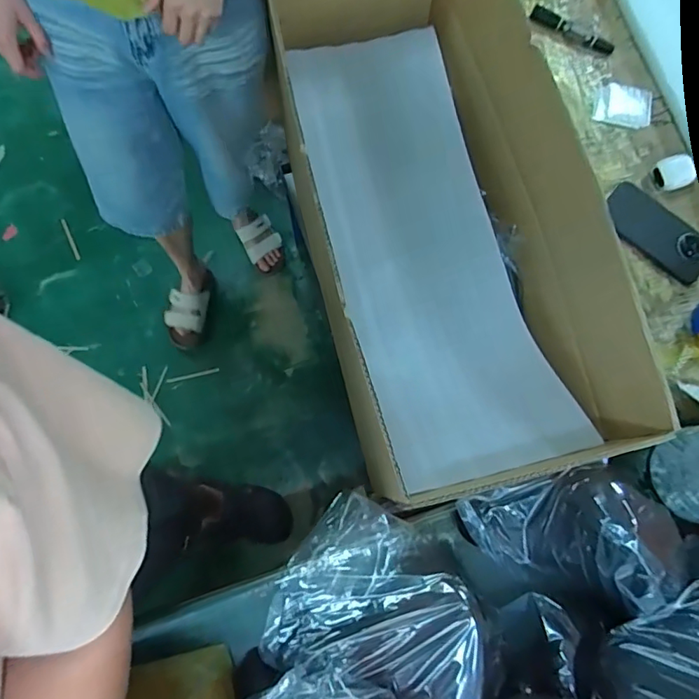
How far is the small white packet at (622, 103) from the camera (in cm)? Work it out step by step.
Opposite edges: (595, 100), (651, 112)
Real span ≈ 8.9 cm
Span in the image = √((651 − 595)² + (112 − 100)²) = 57 px
Focal length ≈ 520 px
Distance = focal length × real span / span in the image = 520 × 8.9 / 57 = 81.2 cm
